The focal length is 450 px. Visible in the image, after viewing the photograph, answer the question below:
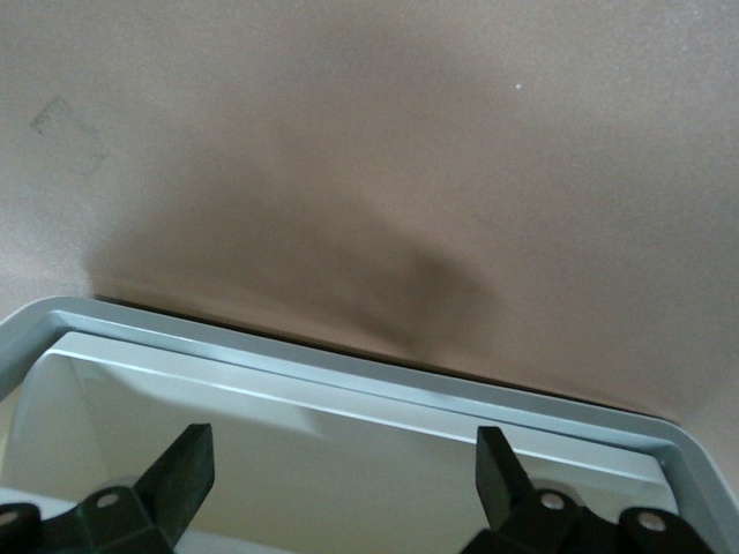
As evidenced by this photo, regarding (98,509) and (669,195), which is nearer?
(98,509)

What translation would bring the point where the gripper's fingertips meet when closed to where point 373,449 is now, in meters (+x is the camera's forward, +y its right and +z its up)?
(0.024, 0.011, -0.008)

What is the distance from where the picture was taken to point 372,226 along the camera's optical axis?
15.8 centimetres

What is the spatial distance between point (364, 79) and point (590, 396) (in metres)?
0.15

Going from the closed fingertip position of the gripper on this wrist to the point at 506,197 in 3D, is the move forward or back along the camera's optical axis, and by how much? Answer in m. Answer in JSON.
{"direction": "back", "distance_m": 0.020}

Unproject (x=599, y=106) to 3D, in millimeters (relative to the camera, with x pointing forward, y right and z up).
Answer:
(125, 64, 49)

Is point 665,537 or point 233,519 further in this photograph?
point 233,519

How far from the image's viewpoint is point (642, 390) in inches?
7.14

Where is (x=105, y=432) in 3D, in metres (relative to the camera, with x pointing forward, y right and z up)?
(0.206, -0.124, -0.070)

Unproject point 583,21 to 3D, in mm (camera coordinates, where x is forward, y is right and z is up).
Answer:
(115, 54, 67)

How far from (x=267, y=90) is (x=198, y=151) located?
0.113ft

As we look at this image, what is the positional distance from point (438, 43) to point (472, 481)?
0.558 ft

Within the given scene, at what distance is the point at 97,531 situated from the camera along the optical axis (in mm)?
93

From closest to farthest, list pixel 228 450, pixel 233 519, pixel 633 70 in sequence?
1. pixel 633 70
2. pixel 228 450
3. pixel 233 519

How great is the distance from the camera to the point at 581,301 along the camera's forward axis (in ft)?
0.53

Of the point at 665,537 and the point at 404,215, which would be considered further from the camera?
the point at 404,215

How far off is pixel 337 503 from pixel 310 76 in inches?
7.46

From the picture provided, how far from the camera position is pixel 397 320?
0.18 metres

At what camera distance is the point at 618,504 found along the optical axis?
7.21 inches

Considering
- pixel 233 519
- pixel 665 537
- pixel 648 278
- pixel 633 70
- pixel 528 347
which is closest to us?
pixel 665 537

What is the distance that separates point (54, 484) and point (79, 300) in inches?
3.16

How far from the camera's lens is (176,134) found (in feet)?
0.49

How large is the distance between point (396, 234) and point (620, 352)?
0.10m

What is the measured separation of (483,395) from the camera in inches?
7.28

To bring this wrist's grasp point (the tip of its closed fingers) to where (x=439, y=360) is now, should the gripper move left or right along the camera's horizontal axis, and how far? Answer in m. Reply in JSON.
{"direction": "right", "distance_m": 0.038}

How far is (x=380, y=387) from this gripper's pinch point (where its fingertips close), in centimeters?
2.9

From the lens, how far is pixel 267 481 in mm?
213
